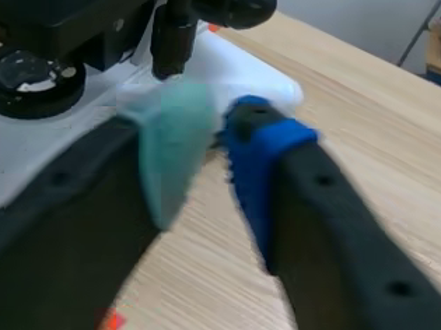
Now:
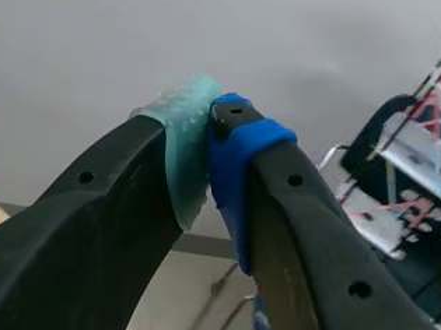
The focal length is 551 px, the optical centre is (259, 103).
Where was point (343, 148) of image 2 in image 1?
out of view
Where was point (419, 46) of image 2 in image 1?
out of view
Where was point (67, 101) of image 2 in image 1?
out of view
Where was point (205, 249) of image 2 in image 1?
hidden
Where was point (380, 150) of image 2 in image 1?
out of view
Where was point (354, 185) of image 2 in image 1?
out of view
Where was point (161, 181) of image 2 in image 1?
on the gripper
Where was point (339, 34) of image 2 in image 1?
out of view
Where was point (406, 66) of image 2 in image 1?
out of view
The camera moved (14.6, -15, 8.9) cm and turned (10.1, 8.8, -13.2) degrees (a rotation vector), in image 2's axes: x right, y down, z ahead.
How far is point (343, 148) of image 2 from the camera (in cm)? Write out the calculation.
In image 1: out of view, so can't triangulate
Estimated depth ≈ 125.1 cm
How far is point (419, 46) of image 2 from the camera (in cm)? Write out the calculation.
In image 1: out of view, so can't triangulate
Estimated depth ≈ 129.7 cm
